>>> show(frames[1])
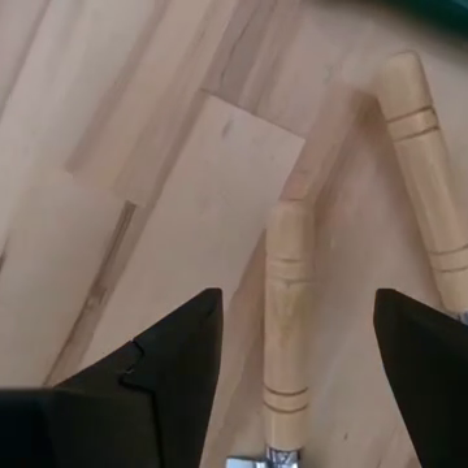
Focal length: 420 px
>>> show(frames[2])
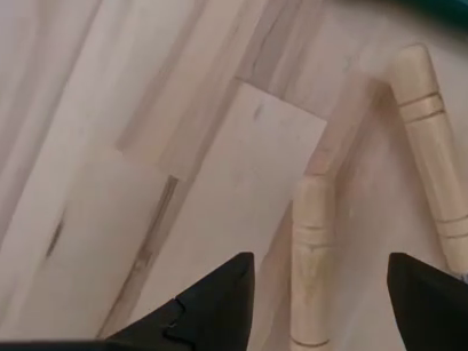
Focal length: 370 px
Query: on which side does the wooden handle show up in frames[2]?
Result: right
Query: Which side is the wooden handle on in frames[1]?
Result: right
